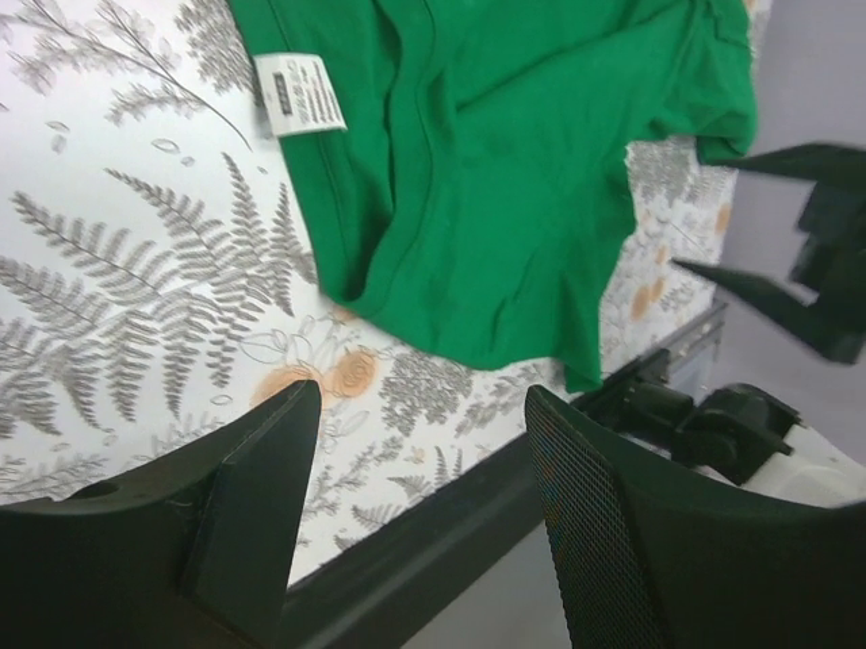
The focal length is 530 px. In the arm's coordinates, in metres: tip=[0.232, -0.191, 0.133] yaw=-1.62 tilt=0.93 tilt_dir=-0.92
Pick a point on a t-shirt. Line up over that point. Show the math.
T-shirt: pixel (403, 189)
Spot straight below the gripper: (223, 307)
Offset right in the image: about 0.086 m
Offset up in the image: about 0.046 m
Image right, in the arm's axes = (cos(yaw), sin(yaw)) = (cos(-1.62), sin(-1.62)) = (-0.049, -0.999)
Image up, in the arm's axes = (-sin(yaw), cos(yaw)) = (0.999, -0.049)
Move = offset right * image right + offset up * image up = 0.086 * (-0.049, -0.999) + 0.046 * (0.999, -0.049) = (0.042, -0.088) m
New position = tip + move = (0.232, -0.191) + (0.042, -0.088) = (0.274, -0.279) m
Distance to move = sqrt(0.042^2 + (-0.088)^2) = 0.098 m
Lined up to begin with (within 0.02 m)? 0.098 >= 0.02, so no
